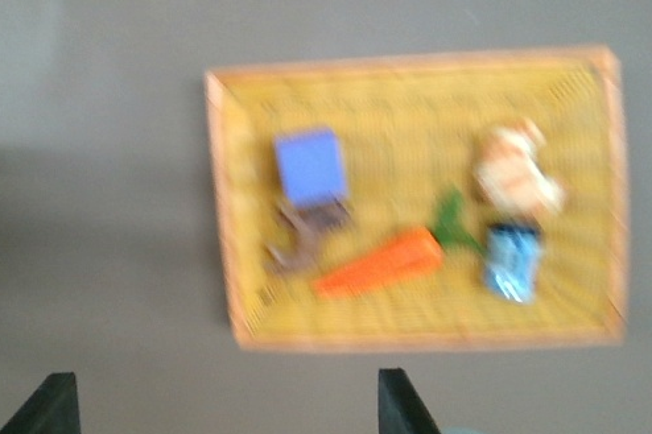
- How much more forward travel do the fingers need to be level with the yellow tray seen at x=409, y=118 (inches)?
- 15.3 inches in the pointing direction.
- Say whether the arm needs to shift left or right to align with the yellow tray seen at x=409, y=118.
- Right, that's it.
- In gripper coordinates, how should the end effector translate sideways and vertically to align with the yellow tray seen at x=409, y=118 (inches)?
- Go 6.6 inches right and 3.7 inches up.
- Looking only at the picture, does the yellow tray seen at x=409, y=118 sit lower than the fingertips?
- No.
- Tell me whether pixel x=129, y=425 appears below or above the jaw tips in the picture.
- Pixel x=129, y=425 appears below the jaw tips in the picture.
